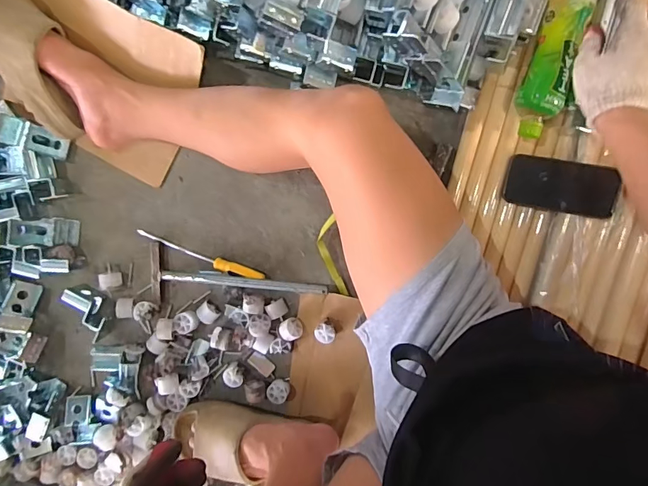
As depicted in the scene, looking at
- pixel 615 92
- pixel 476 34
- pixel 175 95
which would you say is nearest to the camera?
pixel 615 92

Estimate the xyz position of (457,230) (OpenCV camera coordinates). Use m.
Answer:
(0.166, -0.015, 0.523)

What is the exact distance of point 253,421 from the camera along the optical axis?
666mm

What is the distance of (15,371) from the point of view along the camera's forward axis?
75.6 centimetres

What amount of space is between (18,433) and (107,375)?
0.203 m

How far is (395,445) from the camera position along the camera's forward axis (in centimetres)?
43.4

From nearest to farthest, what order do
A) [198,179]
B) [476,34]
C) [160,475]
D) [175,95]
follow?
[160,475], [476,34], [175,95], [198,179]

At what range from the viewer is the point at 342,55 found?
556mm

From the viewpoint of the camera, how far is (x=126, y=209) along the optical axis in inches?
28.64

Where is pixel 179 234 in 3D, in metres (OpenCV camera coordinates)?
(-0.243, -0.014, 0.721)

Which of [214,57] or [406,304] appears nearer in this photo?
[406,304]

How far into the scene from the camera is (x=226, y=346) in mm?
715

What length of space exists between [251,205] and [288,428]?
358mm

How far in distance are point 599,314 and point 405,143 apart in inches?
14.82

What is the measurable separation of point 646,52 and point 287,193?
0.492 metres

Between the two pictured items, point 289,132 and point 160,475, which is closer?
point 160,475

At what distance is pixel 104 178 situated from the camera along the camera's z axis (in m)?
0.723

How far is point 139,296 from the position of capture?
0.750 meters

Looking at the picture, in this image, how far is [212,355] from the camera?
0.742 m

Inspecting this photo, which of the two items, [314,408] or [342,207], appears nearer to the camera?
[342,207]

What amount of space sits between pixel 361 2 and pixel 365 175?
222 millimetres

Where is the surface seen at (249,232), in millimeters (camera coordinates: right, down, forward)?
(-124, -17, 712)

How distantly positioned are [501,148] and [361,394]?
1.460 feet
